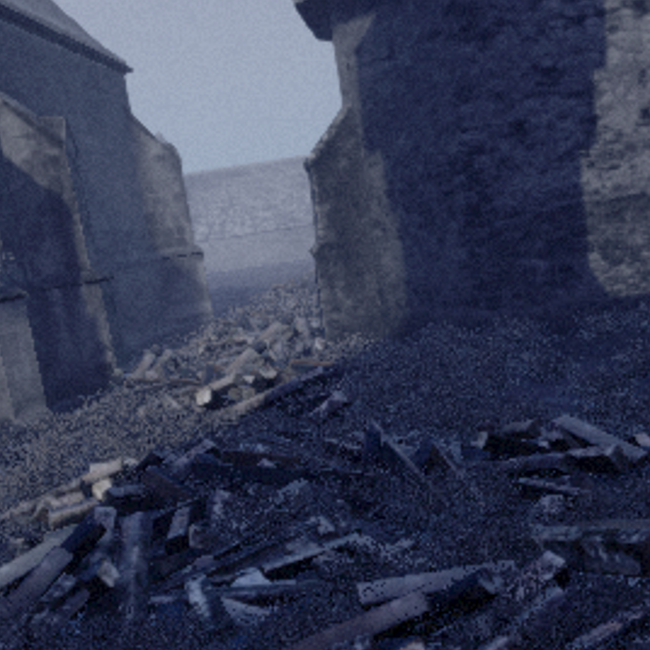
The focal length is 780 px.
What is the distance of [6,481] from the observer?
9093 millimetres

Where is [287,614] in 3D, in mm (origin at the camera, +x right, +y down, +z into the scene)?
(-241, 1988, 5262)

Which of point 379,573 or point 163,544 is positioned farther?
point 163,544

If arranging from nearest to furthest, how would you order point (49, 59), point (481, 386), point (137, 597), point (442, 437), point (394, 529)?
point (137, 597) → point (394, 529) → point (442, 437) → point (481, 386) → point (49, 59)

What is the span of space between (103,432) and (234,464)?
290cm

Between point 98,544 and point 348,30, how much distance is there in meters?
12.6

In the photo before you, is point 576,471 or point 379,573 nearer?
point 379,573

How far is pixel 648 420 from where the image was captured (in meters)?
7.69

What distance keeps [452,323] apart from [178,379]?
5.62 meters

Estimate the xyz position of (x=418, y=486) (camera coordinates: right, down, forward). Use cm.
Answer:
(86, 145, 685)

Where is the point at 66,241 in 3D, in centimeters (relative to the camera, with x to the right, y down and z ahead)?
(-488, -158, 1519)

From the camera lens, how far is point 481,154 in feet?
47.1

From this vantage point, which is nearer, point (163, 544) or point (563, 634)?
point (563, 634)

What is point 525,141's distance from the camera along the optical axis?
46.6 ft

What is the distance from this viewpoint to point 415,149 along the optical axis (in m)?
15.4

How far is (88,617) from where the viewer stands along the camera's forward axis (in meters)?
5.41

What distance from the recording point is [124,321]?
756 inches

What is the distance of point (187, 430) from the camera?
9.69 metres

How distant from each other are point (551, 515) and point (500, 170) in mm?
9708

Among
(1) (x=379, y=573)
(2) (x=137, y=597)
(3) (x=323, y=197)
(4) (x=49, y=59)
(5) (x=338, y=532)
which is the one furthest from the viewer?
(4) (x=49, y=59)

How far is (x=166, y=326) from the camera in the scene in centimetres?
2223

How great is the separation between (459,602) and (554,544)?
1.02 metres

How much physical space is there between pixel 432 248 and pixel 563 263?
2.60 metres
